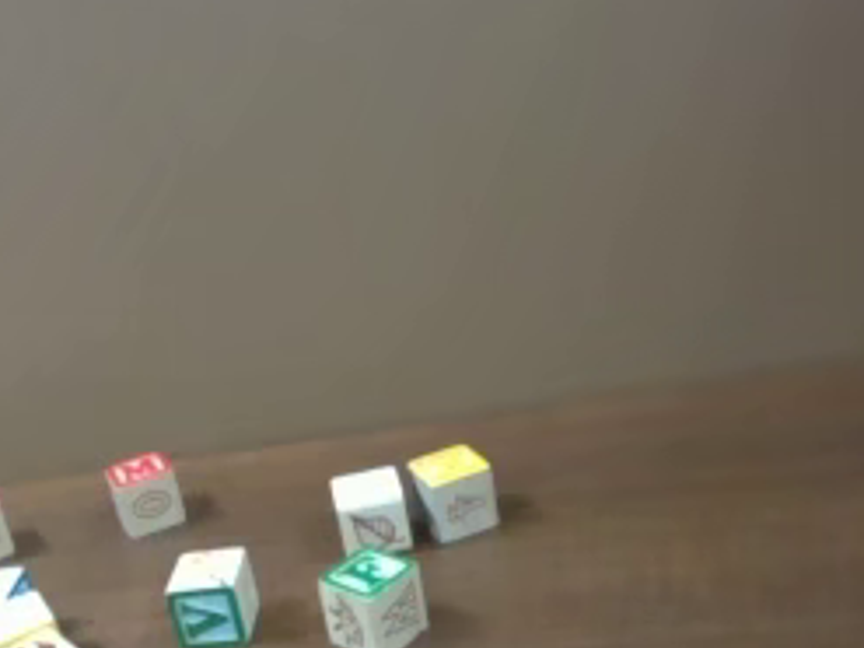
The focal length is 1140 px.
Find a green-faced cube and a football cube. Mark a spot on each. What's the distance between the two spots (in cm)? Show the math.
Green-faced cube: pixel (215, 576), depth ≈ 46.6 cm
Football cube: pixel (369, 590), depth ≈ 43.1 cm
Gap in the image plane ≈ 6.1 cm
Depth gap = 46.6 − 43.1 = 3.5 cm
Distance = √(gap in the image plane² + depth gap²) = √(6.1² + 3.5²) = 7.0 cm
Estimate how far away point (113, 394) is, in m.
0.641
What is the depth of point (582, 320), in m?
0.600
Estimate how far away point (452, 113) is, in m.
0.556
